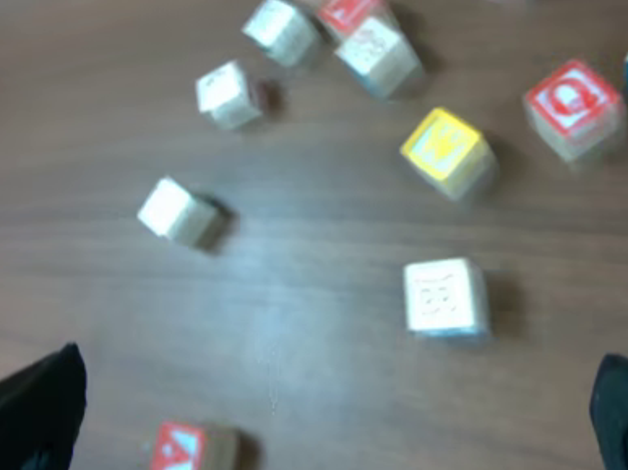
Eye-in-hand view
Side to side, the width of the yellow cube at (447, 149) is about 3.3 cm.
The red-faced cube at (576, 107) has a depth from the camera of 23.6 cm.
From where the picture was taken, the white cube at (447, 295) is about 23.0 cm away.
